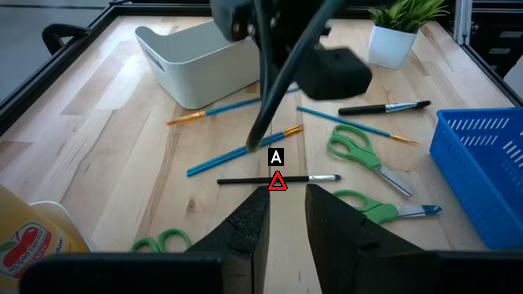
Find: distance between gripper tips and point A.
0.193 meters

